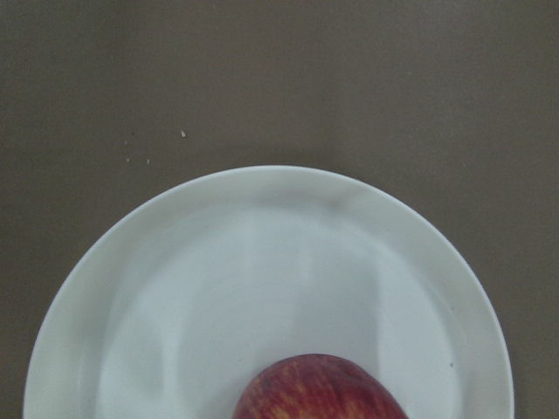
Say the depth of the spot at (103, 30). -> 181 mm
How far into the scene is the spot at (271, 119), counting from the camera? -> 182 mm
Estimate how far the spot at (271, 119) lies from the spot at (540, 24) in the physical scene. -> 139 mm
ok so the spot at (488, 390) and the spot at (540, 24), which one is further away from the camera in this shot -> The spot at (540, 24)
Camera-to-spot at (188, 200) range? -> 161 mm
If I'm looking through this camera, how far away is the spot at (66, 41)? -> 180 mm
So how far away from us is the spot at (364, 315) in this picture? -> 172 mm
